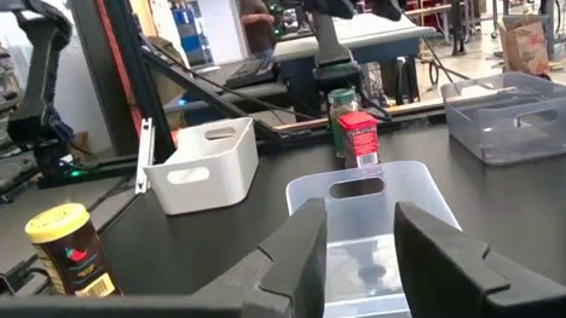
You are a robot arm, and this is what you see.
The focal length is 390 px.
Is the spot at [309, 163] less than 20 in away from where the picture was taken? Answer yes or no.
No.
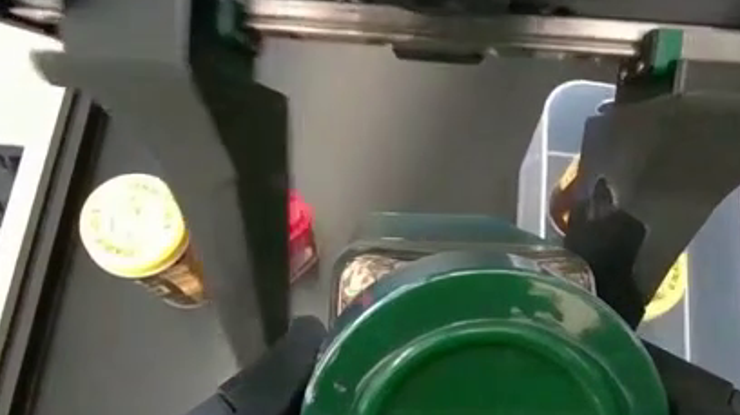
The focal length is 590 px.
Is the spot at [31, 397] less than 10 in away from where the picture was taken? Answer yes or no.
No.
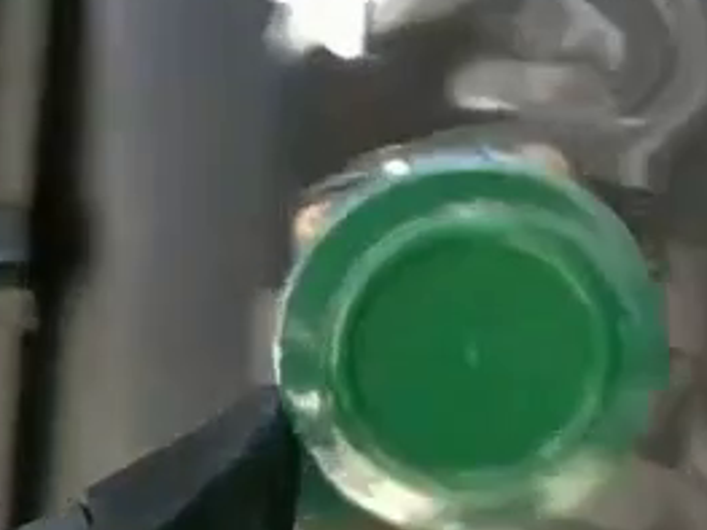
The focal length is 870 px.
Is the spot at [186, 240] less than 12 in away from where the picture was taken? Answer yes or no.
Yes.
